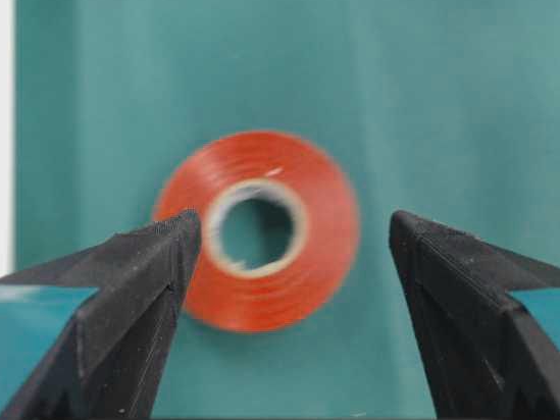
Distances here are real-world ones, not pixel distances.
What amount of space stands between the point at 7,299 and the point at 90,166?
16.5 centimetres

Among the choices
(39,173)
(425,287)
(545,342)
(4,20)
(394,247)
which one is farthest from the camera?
(39,173)

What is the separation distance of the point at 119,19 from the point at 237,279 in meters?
0.127

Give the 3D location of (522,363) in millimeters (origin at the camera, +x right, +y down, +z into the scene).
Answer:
(32, 20, 87)

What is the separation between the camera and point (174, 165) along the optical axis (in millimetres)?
260

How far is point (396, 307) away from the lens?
24.7 centimetres

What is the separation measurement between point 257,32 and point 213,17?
0.020 metres

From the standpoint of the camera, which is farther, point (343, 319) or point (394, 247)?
point (343, 319)

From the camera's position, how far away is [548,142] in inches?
10.38

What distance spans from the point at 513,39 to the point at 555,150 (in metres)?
0.051

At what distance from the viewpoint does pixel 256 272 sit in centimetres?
23.3

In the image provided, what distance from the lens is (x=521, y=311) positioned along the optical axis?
3.65 inches

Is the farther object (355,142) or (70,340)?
(355,142)

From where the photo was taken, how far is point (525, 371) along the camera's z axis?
0.087 m

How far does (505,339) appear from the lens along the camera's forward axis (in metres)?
0.089

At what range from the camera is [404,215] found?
0.153 meters

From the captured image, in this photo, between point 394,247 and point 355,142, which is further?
point 355,142

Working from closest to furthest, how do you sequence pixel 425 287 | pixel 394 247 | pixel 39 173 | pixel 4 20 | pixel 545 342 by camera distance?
pixel 545 342 → pixel 425 287 → pixel 394 247 → pixel 4 20 → pixel 39 173

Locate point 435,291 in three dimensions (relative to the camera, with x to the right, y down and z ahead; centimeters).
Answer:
(3.0, 1.6, 12.5)

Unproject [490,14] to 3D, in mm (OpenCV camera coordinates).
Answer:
(90, -84, 277)

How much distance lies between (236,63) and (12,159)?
99 mm

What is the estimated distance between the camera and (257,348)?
24.4 cm
